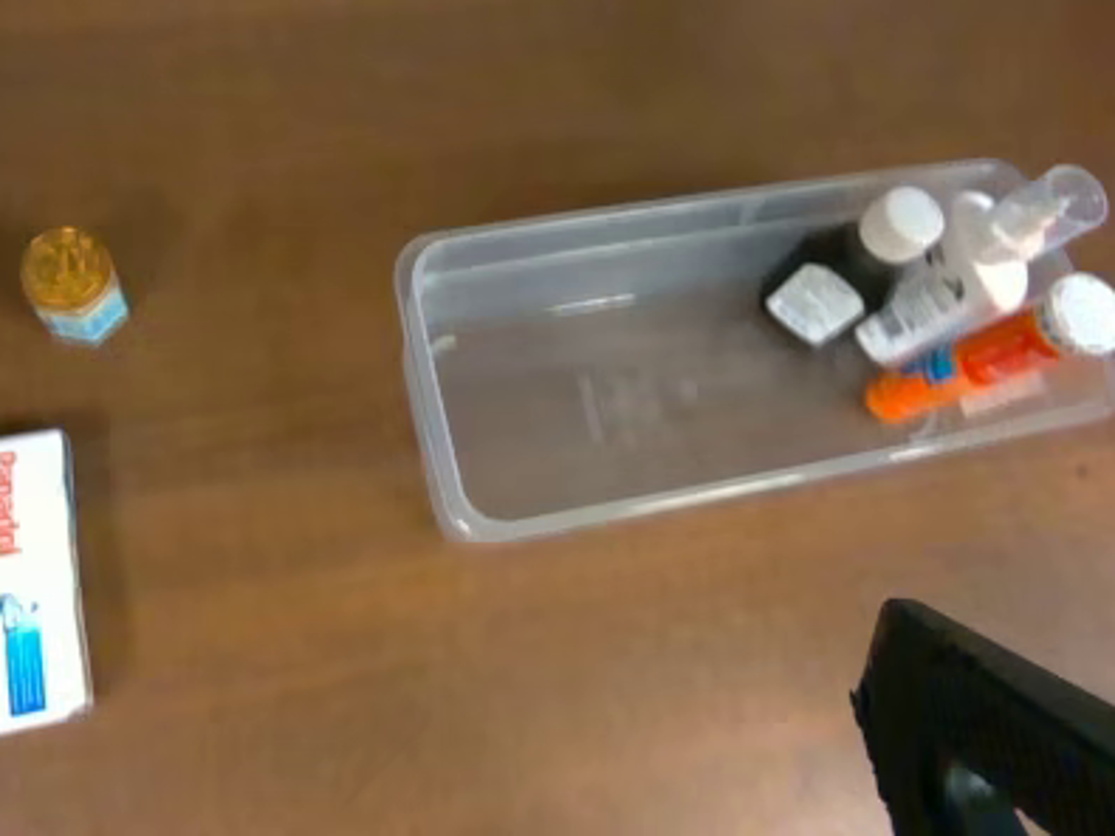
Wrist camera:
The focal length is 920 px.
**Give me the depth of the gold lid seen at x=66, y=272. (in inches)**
16 inches

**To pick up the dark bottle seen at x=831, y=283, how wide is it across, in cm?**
4 centimeters

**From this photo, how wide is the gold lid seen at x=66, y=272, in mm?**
39 millimeters

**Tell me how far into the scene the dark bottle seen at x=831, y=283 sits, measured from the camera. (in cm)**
45 centimeters

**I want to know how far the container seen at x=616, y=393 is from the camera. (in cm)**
49 centimeters

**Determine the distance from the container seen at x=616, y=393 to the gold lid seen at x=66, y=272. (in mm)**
280 millimeters

